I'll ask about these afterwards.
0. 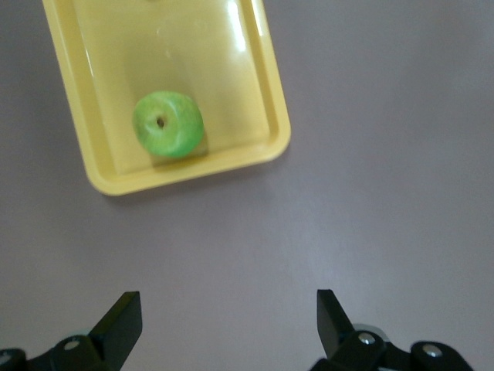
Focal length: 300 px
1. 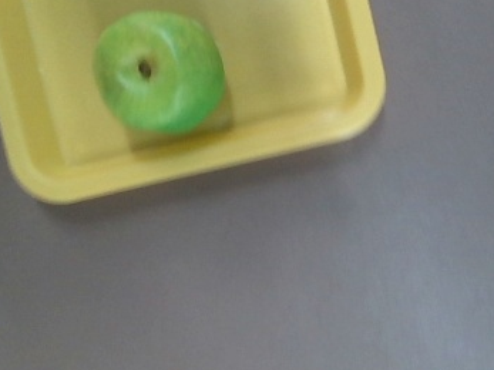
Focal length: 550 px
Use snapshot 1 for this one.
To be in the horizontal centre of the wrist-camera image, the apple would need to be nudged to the right.
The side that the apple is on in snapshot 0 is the left.
